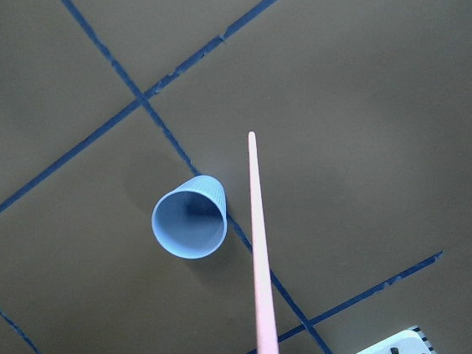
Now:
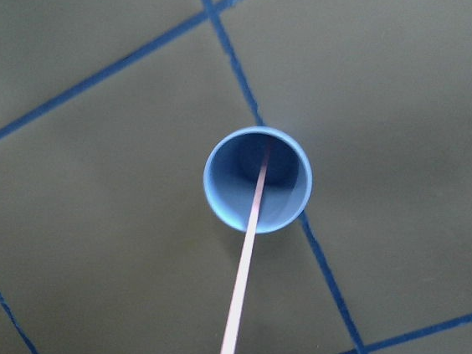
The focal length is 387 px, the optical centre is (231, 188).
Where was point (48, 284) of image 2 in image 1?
[58, 317]
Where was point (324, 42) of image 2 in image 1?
[228, 106]
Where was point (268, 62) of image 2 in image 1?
[191, 126]
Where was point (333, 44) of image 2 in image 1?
[235, 107]
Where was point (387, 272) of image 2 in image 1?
[312, 263]
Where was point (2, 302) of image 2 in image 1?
[25, 337]
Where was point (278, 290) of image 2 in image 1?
[235, 291]
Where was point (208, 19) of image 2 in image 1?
[141, 105]
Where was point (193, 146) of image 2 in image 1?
[149, 195]
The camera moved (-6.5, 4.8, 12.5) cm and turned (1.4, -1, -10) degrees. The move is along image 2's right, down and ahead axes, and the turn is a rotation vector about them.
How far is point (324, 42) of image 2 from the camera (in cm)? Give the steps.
In image 1: (228, 106)
Lens distortion: small
Corrected for the turn = (228, 106) rotated by (-1.4, 1, 10) degrees = (248, 117)
Shift in x = 248 - 324 = -76 px
Pixels from centre = 248 - 231 = 17 px
Depth = (focal length * move right - pixels from centre * move ahead) / shift = (387 * (-6.5) - 17 * 12.5) / (-76) = (-2515.5 - 212.5) / (-76) = -2728 / (-76) = 35.9 cm
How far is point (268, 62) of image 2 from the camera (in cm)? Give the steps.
In image 1: (191, 126)
Lens distortion: small
Corrected for the turn = (191, 126) rotated by (-1.4, 1, 10) degrees = (208, 130)
Shift in y = 130 - 62 = 68 px
Pixels from centre = 130 - 188 = -58 px
Depth = (focal length * move down - pixels from centre * move ahead) / shift = (387 * 4.8 - (-58) * 12.5) / 68 = (1857.6 - (-725)) / 68 = 2582.6 / 68 = 38.0 cm
